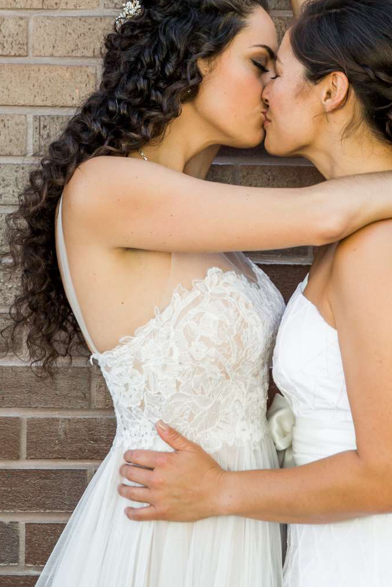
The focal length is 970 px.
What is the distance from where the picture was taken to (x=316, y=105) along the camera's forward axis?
2.22 meters

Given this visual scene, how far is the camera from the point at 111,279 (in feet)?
7.72

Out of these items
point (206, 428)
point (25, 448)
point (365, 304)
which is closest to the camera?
point (365, 304)

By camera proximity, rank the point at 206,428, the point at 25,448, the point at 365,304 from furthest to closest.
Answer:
the point at 25,448 > the point at 206,428 > the point at 365,304

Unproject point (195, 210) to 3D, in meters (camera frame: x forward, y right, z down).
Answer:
(2.20, 0.00, -0.19)

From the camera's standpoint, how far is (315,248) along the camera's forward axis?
9.37 ft

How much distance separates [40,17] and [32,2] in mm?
51

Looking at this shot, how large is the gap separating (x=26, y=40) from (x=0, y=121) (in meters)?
0.25

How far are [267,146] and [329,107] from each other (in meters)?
0.24

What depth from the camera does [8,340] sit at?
3.01 m

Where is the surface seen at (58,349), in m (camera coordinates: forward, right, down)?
(2.98, -0.40, 0.16)

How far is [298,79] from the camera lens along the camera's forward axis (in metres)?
2.22

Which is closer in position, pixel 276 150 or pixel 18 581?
pixel 276 150

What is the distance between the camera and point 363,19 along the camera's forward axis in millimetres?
2122

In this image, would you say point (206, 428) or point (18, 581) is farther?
point (18, 581)

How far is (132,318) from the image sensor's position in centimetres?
236

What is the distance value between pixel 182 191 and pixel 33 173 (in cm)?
52

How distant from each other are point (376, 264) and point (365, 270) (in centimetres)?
3

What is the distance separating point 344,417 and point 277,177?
0.91 meters

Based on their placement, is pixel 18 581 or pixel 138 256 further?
pixel 18 581

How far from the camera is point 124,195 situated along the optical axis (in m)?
2.26

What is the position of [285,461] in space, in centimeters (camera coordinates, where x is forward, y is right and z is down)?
(248, 22, 41)

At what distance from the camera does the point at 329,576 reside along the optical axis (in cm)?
225
